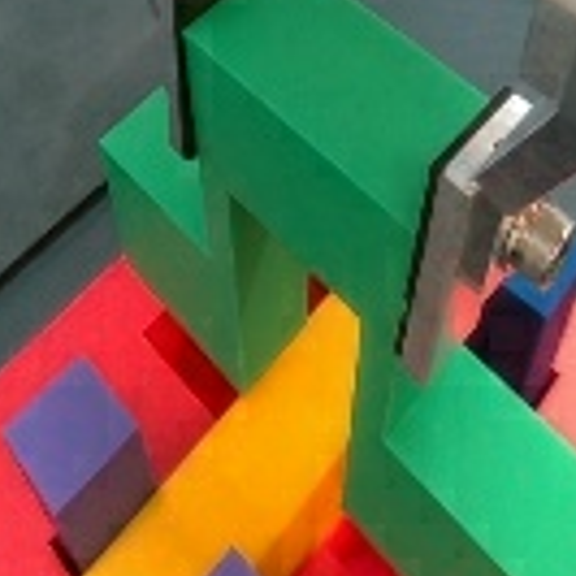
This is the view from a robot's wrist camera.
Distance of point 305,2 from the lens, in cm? 15.4 cm.
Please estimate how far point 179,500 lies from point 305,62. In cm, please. 11.5 cm.
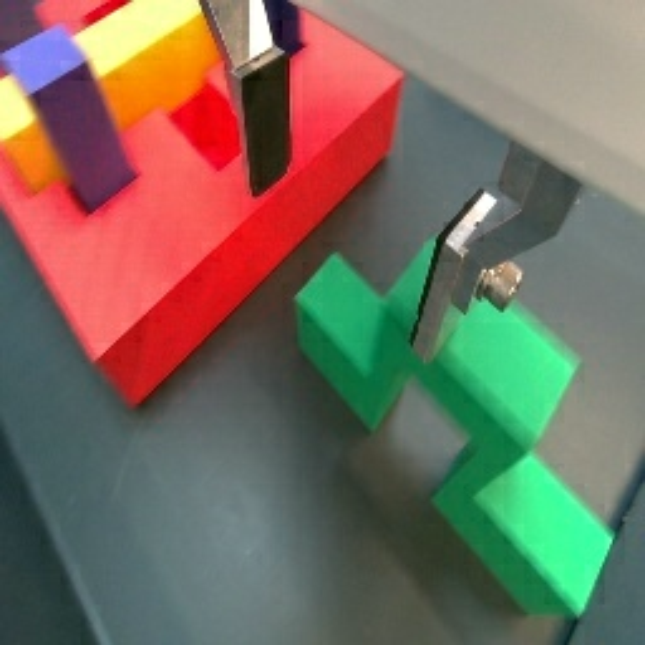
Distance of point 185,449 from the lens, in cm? 22.3 cm.
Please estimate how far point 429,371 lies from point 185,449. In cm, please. 14.4 cm.
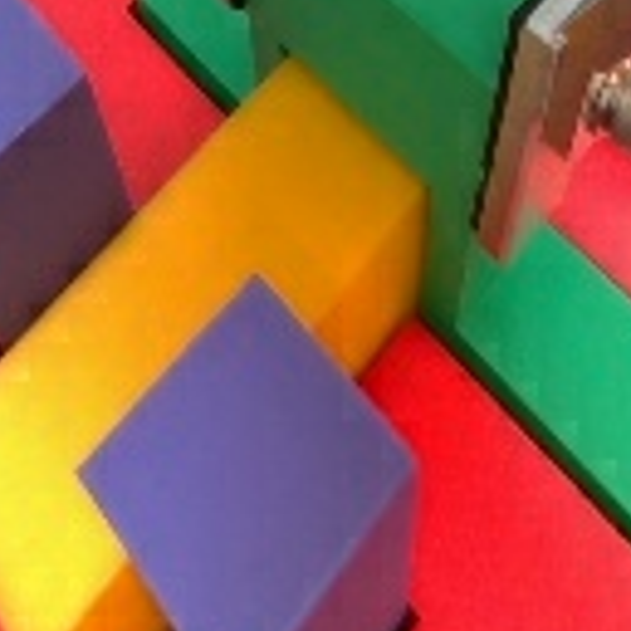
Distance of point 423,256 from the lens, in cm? 15.5 cm.
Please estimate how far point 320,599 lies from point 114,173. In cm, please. 7.5 cm.
